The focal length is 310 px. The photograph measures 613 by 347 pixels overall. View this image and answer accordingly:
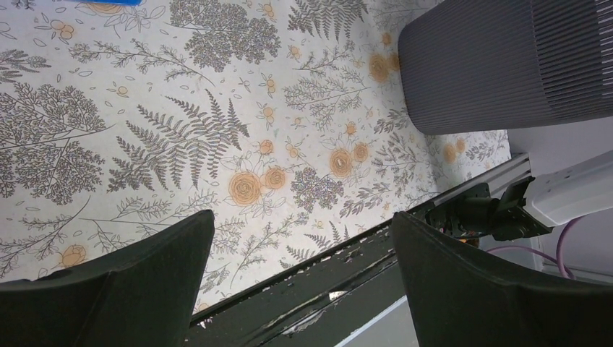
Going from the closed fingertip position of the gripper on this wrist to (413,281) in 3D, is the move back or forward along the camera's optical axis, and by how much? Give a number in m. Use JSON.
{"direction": "back", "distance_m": 0.029}

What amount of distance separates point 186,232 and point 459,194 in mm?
575

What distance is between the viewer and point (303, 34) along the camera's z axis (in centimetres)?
41.6

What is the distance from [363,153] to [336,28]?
18.6 centimetres

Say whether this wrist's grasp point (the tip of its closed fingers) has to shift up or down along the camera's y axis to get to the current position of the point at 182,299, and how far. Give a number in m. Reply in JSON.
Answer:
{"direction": "down", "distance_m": 0.026}

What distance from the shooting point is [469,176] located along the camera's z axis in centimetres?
61.6

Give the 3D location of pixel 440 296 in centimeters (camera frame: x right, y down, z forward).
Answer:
(4.2, 3.8, 9.7)

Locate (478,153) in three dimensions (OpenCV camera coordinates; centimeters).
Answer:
(35.0, -4.8, 63.6)

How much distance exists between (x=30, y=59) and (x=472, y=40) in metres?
0.467

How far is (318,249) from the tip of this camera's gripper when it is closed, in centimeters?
28.1

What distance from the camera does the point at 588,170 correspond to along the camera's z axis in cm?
37.9

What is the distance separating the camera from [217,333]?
1.120 feet

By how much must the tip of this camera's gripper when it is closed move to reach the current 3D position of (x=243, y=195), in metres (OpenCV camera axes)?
(-0.073, 0.003, 0.216)

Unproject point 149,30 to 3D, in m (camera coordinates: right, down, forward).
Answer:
(-0.163, -0.151, 0.316)

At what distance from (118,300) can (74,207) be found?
262 mm

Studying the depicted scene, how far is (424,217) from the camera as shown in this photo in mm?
534

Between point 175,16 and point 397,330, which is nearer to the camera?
point 175,16

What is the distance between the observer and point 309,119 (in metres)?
0.416

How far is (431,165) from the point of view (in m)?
0.552

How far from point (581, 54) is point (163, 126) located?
424mm

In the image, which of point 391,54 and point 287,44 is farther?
point 391,54

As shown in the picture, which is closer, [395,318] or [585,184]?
[585,184]

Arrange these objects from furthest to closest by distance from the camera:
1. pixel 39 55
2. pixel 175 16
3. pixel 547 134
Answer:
1. pixel 547 134
2. pixel 175 16
3. pixel 39 55

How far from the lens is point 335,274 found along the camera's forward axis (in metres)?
0.431

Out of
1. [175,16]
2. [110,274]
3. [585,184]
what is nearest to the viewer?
[110,274]

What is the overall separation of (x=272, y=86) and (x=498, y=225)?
41.5 cm

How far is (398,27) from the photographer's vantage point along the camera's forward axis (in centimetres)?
51.9
